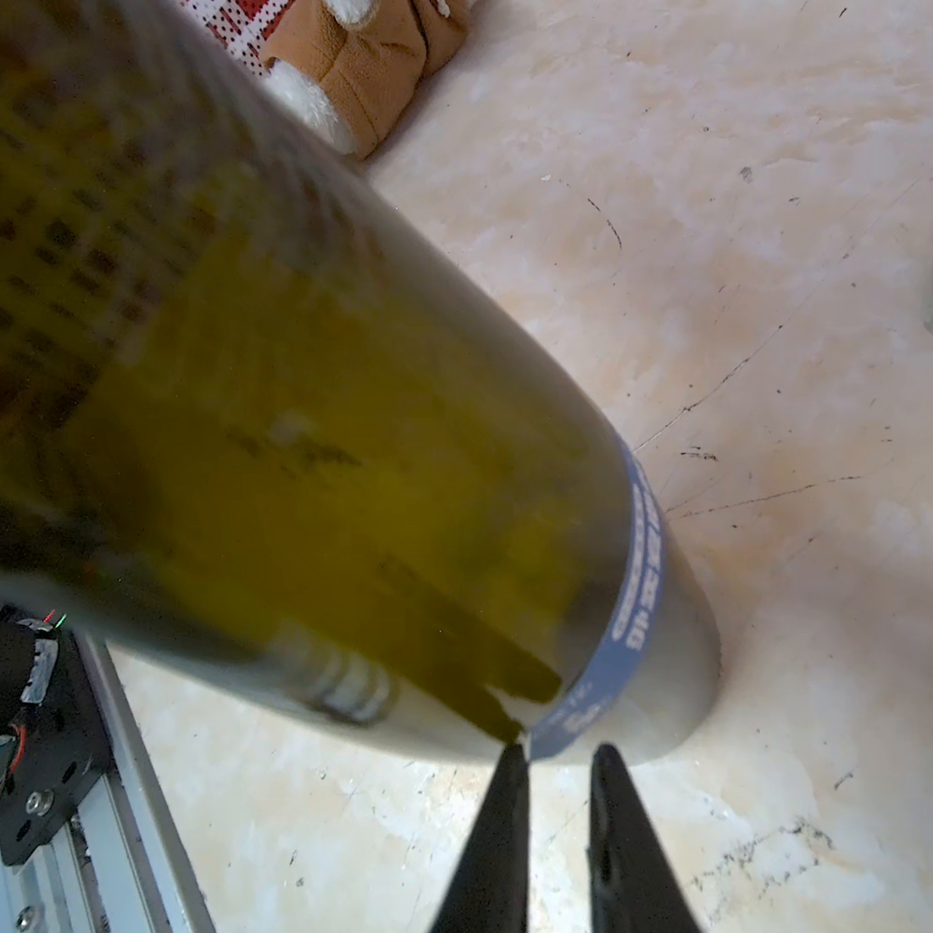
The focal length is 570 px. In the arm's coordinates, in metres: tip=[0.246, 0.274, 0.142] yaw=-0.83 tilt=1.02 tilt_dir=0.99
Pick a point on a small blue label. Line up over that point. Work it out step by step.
Small blue label: pixel (645, 535)
Going straight down, the gripper lands at: (689, 795)
Offset right in the image ≈ 0.020 m, ignoring height (the point only appears left of the landing spot because of the viewpoint)
Offset up in the image ≈ 0.038 m
Image right, in the arm's axes = (cos(yaw), sin(yaw)) = (cos(-0.83), sin(-0.83)) = (0.675, -0.738)
Image up, in the arm's axes = (-sin(yaw), cos(yaw)) = (0.738, 0.675)
Move = offset right · image right + offset up · image up = 0.020 · (0.675, -0.738) + 0.038 · (0.738, 0.675) = (0.042, 0.011) m
Target = tip + move = (0.246, 0.274) + (0.042, 0.011) = (0.288, 0.285) m
Length of the move = √(0.042² + 0.011²) = 0.043 m
Lined up to begin with (within 0.02 m)? 0.043 ≥ 0.02, so no
